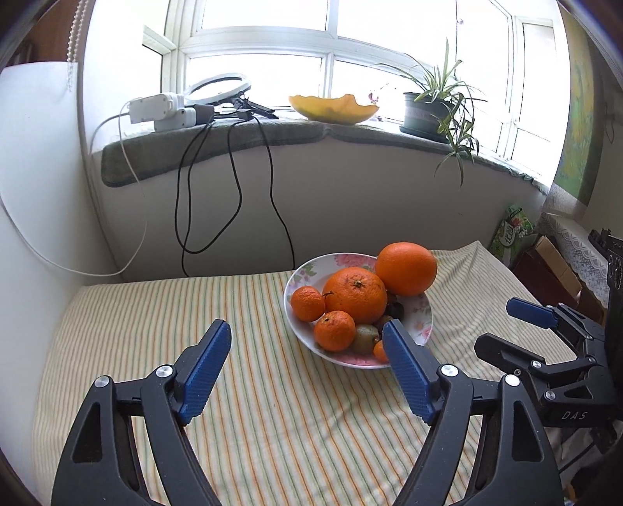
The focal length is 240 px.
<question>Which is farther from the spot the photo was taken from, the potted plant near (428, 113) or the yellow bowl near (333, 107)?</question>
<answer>the potted plant</answer>
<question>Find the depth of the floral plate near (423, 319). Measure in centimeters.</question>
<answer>about 25.5 centimeters</answer>
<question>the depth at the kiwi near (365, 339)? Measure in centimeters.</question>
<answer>about 21.7 centimeters</answer>
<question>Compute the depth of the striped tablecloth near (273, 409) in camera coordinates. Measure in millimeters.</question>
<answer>about 190 millimeters</answer>
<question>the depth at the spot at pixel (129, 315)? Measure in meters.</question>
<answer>about 0.250 meters</answer>
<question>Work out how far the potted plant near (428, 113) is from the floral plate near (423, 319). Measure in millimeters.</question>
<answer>about 492 millimeters</answer>
